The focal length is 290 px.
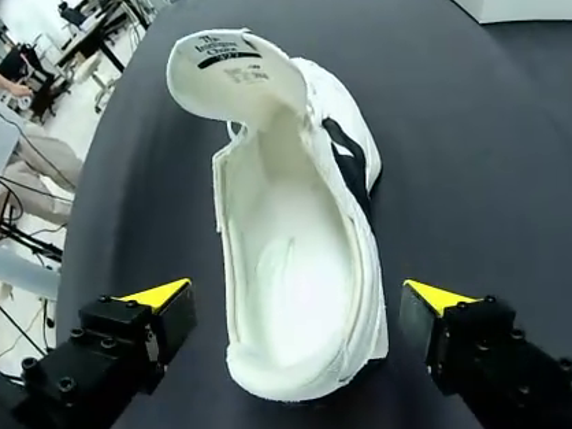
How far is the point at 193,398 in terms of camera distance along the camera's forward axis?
21.0cm

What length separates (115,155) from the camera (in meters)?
0.38

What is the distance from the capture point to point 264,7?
443 millimetres

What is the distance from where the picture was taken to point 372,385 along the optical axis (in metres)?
0.18

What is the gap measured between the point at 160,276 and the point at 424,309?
254mm

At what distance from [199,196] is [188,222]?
3.0cm

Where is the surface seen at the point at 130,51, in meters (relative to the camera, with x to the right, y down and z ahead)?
(-1.867, -1.841, 2.619)

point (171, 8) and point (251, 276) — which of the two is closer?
point (251, 276)

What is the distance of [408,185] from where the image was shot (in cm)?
22.5

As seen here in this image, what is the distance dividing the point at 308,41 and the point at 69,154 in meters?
1.28

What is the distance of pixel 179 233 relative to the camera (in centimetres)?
28.1

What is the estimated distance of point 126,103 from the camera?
1.463 feet

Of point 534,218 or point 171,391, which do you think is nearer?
point 534,218

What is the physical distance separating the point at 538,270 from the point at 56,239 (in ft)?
6.29

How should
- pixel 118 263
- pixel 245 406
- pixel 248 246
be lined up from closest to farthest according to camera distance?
pixel 248 246
pixel 245 406
pixel 118 263

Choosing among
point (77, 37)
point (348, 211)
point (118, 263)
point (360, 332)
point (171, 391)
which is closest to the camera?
point (360, 332)

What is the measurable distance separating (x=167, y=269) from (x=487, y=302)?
0.883 feet

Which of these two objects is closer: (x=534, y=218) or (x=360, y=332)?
(x=360, y=332)

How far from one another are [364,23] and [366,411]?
0.45 metres

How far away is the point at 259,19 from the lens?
1.385 ft

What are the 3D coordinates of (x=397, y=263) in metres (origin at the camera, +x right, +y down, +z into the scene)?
(0.084, 0.039, 0.205)

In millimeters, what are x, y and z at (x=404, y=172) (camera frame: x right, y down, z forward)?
(102, -35, 231)

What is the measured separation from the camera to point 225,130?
1.048ft
